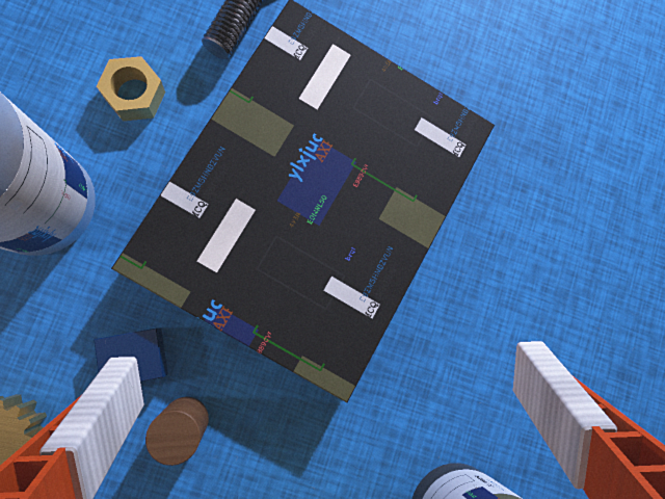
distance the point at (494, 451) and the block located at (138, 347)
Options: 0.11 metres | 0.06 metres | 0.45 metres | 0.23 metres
0.23 metres
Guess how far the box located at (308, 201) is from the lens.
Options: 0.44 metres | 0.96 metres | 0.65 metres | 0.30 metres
0.30 metres
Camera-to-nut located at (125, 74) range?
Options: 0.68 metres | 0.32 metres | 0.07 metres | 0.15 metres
0.32 metres
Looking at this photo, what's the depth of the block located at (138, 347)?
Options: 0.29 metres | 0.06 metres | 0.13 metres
0.29 metres
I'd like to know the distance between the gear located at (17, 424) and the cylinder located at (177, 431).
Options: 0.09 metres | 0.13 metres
0.09 metres
